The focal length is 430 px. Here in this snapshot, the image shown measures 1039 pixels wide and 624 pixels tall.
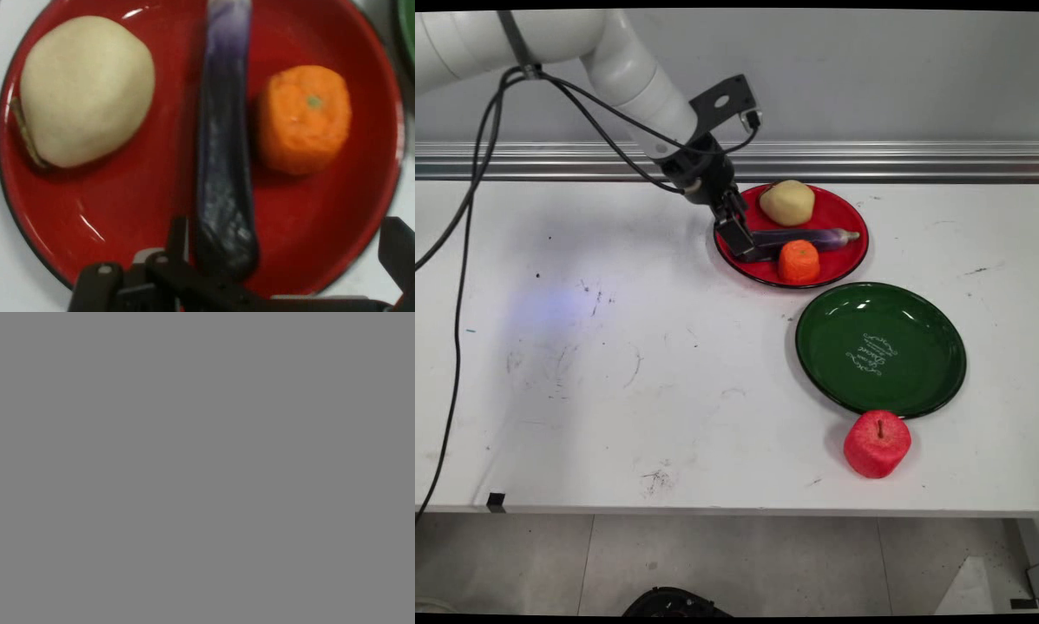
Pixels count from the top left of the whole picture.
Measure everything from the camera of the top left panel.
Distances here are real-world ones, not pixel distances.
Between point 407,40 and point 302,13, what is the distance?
70 mm

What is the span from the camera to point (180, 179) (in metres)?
0.287

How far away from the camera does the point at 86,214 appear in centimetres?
28.3

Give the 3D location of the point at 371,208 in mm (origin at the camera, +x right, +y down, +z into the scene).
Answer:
(92, 29, 244)

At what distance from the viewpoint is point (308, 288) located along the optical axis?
23.2 centimetres

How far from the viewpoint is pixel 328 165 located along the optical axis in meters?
0.280

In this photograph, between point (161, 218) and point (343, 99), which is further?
point (161, 218)

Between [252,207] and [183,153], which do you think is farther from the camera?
[183,153]

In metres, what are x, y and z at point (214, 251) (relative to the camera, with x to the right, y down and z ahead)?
(0.004, 0.052, 0.236)

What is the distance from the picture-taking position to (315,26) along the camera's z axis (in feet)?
0.954

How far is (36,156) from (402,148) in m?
0.214

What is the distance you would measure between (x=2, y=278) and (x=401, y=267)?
0.239 metres

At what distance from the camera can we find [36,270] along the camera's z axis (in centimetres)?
27.9

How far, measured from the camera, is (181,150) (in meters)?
0.291

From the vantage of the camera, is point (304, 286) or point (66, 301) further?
point (66, 301)

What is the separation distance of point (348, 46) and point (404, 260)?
0.168 metres

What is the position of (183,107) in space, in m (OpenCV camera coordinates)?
(-0.017, -0.033, 0.298)

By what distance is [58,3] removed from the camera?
0.282 meters

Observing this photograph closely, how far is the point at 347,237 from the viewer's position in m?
0.245

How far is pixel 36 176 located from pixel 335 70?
0.205 metres

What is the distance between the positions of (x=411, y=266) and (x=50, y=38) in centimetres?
22.2
